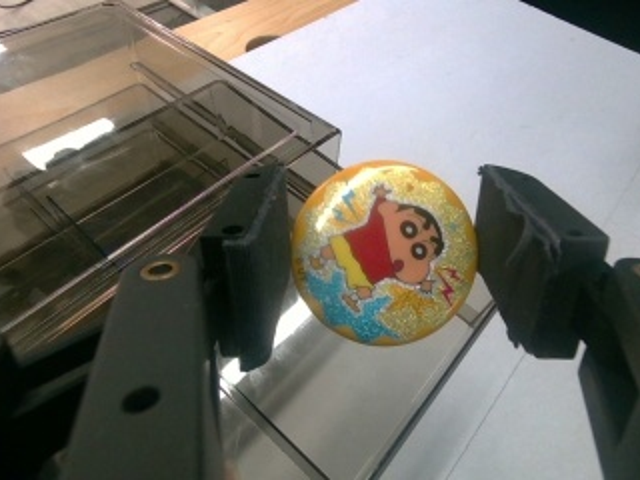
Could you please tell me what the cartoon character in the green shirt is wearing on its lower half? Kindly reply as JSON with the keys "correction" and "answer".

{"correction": "The character's shirt is red, not green.", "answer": "yellow shorts"}

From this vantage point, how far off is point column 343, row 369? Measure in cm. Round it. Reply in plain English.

It's roughly 21 centimeters from the lens.

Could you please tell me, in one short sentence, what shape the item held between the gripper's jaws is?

It is round, like a disc.

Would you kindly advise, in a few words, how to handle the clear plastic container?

Gently, to avoid scratches or cracks.

